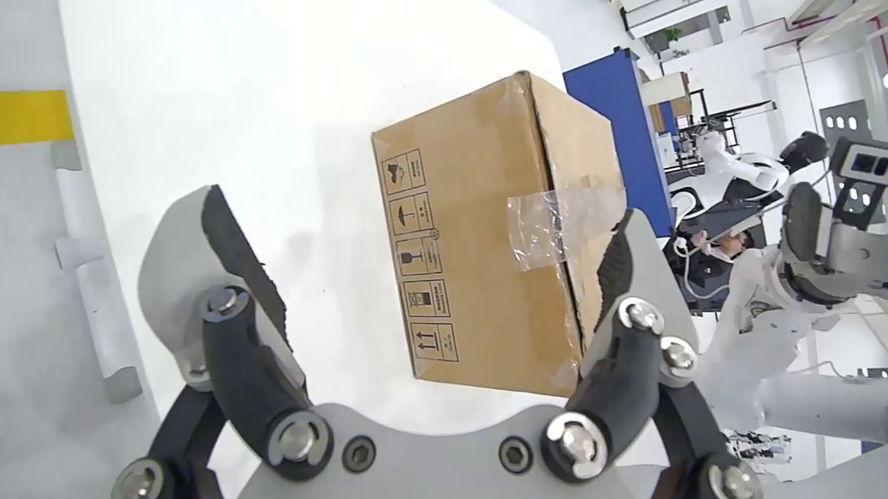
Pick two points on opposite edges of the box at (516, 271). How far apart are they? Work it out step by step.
True size ~ 23.1 cm
Endpoints: (485, 87), (537, 392)
Size in pixels = sqrt((537 - 485)**2 + (392 - 87)**2) = 309 px
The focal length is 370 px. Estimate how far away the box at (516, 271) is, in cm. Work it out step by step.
Distance = focal length * true size / size in pixels = 370 * 23.1 / 309 = 27.7 cm
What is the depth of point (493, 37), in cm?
65.4
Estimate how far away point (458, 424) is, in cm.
37.7
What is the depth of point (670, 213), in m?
1.189
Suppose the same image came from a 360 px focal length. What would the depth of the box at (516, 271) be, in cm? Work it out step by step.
Distance = focal length * true size / size in pixels = 360 * 23.1 / 309 = 26.9 cm
